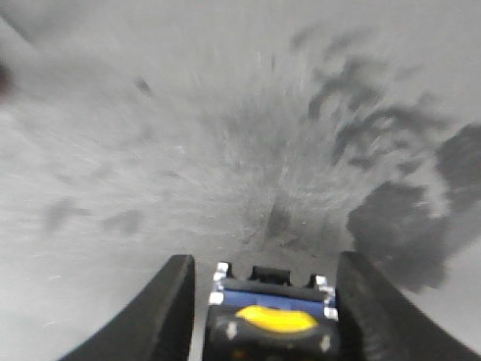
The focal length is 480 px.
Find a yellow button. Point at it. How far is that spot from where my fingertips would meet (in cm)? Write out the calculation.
Where the fingertips would meet: pixel (262, 290), depth ≈ 12.0 cm
Yellow button: pixel (278, 321), depth ≈ 9.6 cm
Forward = object depth - fingertip depth = 9.6 - 12.0 = -2.4 cm
Right of the fingertips ≈ 0.3 cm
Down from the fingertips ≈ 0.0 cm
Straight-line distance = √(forward² + right² + down²) = √((-2.4)² + 0.3² + 0.0²) = 2.4 cm
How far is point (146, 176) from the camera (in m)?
0.260
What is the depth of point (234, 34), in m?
0.286
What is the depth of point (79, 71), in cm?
28.3
